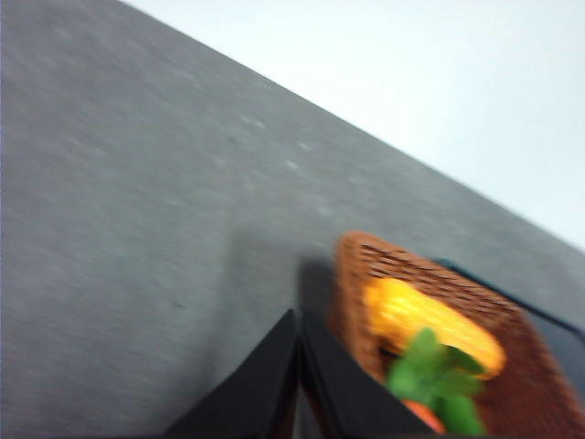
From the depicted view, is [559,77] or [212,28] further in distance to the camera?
[559,77]

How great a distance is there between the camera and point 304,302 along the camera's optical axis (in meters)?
0.326

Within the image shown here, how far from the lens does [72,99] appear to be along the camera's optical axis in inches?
14.63

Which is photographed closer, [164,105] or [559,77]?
[164,105]

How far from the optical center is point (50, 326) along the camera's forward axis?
0.213m

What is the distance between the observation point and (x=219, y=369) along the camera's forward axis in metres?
0.244

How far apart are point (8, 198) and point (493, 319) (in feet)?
1.224

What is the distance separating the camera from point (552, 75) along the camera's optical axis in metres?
0.724

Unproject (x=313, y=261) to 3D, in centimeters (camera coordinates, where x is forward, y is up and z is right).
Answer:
(37.4, -3.8, 0.8)

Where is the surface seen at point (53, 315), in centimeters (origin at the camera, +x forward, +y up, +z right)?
(21.7, -5.0, -13.0)

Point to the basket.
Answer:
(365,265)

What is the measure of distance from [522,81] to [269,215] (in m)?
0.583

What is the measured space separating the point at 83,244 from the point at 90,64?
261mm

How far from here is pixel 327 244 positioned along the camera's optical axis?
16.07 inches

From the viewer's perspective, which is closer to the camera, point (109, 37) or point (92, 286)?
point (92, 286)

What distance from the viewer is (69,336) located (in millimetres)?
214

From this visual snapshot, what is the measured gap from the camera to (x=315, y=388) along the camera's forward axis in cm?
8.7

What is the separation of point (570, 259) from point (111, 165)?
2.830ft
